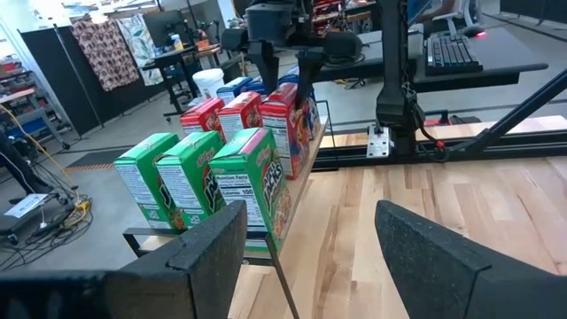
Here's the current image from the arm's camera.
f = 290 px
how far left or right do the fingers have to go to be in line with the red carton seen at (284, 120)
I need it in cm.
1.3 centimeters left

the depth at the red carton seen at (284, 120)? I need it in cm.
36.4 centimeters

How far in front of the tool tip does the green box seen at (135, 163) sit along the approach axis, ignoring sideways offset? I need it in cm.
20.7 centimeters

lateral offset of the red box seen at (239, 114) from the gripper fingers? I need it in cm.
7.6 centimeters left

